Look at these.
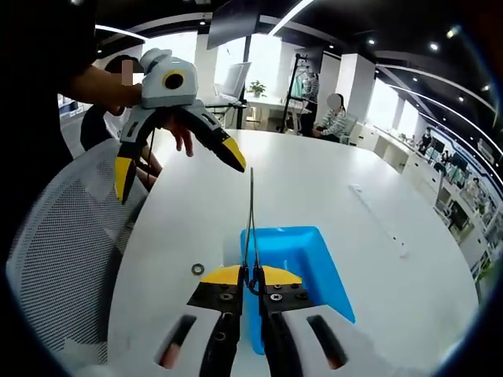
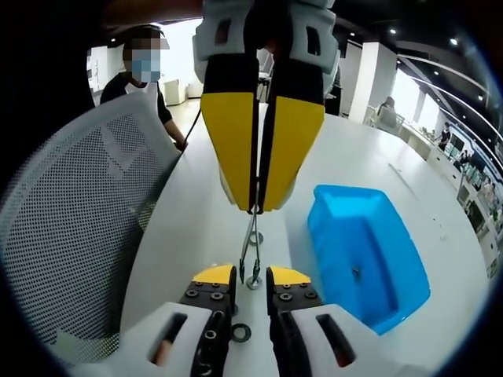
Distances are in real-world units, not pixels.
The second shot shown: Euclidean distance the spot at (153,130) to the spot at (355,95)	477.1 centimetres
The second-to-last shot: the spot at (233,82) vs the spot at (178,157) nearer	The spot at (178,157)
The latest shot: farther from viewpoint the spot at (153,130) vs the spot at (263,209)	The spot at (153,130)
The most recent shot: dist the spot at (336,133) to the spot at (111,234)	63.0 centimetres
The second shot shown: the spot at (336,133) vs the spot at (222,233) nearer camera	The spot at (222,233)
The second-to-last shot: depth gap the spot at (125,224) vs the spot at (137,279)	7.8 centimetres
